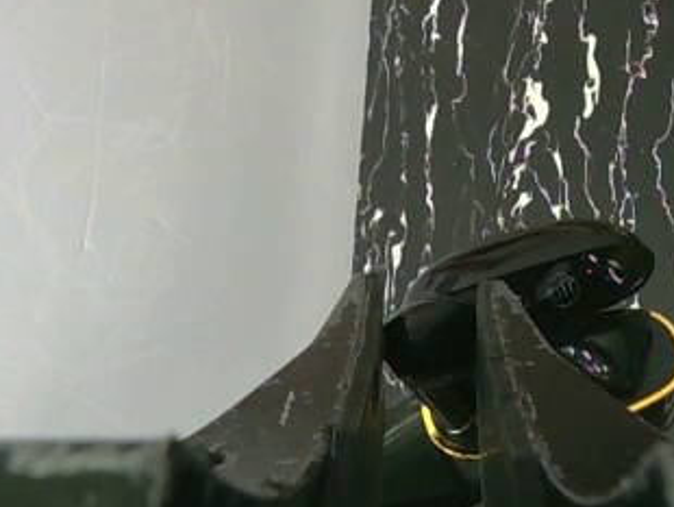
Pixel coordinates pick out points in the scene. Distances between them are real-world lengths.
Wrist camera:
range the point at 31,99 to the point at 440,379 = 60.0 centimeters.
depth of the point at 440,379 = 15.1 centimeters.
the point at 255,164 camera distance = 75.6 centimeters.
the point at 31,99 or the point at 566,59 farther away = The point at 31,99.
